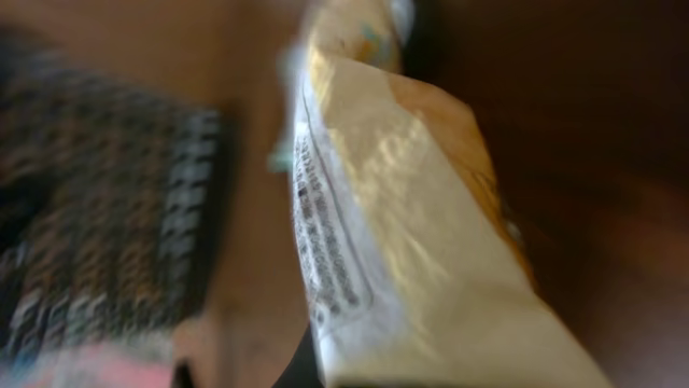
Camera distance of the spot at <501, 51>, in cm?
17.7 centimeters

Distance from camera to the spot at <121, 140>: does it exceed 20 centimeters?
Yes

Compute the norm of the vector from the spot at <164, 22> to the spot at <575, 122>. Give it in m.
0.881 meters

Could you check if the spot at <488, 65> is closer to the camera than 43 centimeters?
Yes

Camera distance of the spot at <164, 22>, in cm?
78.0 centimeters

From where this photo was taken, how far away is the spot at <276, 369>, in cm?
33.0 centimeters

